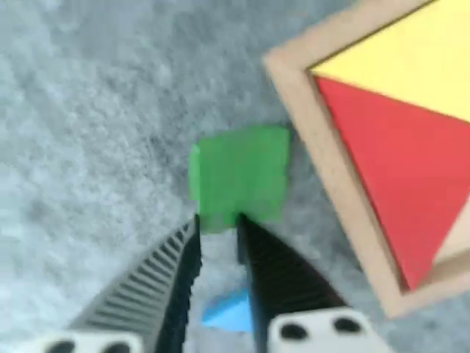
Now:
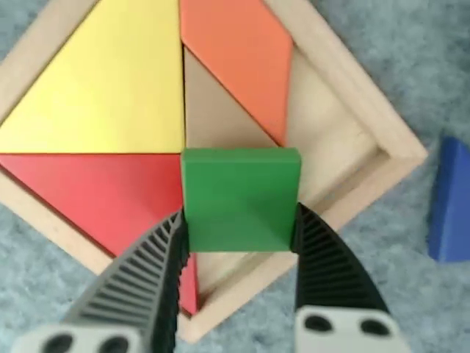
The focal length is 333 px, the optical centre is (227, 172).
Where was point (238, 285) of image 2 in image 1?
[437, 290]
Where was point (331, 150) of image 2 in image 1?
out of view
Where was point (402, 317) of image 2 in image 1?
out of view
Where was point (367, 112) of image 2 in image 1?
out of view
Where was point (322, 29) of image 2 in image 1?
out of view
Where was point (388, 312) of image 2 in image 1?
on the gripper
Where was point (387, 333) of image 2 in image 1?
on the gripper
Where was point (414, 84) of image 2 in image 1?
out of view
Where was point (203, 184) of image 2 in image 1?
out of view
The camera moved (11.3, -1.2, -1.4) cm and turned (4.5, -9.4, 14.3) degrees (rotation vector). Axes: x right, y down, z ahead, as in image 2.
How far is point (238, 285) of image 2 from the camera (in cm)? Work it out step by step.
In image 1: (437, 290)
Lens distortion: small
Corrected for the turn = (437, 290) rotated by (-4.5, 9.4, -14.3) degrees = (562, 266)
Disparity in x = 562 - 238 = 324 px
Pixels from centre = 562 - 227 = 335 px
Depth = (focal length * move right - pixels from centre * move ahead) / disparity = (333 * 11.3 - 335 * (-1.4)) / 324 = (3762.9 - (-469)) / 324 = 4231.9 / 324 = 13.1 cm
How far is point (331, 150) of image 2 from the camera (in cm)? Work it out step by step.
In image 1: out of view, so can't triangulate
Depth: about 11.9 cm
